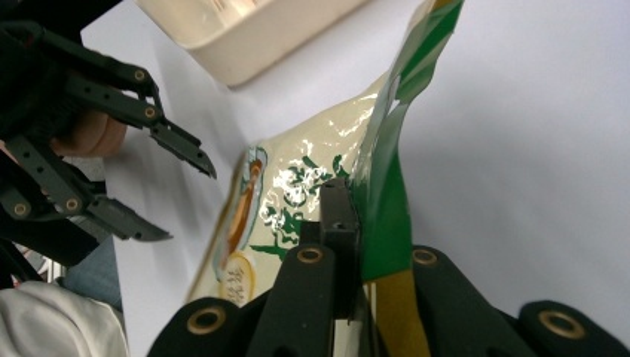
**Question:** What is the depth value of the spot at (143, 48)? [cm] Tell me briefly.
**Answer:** Somewhere near 35.4cm.

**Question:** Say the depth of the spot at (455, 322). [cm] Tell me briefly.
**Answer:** Looks like 5.4cm.

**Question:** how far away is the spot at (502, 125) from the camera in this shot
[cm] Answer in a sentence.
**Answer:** It's about 16.9cm away.

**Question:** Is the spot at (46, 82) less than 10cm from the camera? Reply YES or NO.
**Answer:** NO

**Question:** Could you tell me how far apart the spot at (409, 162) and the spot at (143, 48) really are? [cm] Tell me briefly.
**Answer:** Just about 32.7cm.

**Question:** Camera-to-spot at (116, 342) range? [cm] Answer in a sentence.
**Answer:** That's 30.3cm.

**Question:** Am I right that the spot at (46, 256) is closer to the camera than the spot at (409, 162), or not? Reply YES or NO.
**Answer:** NO

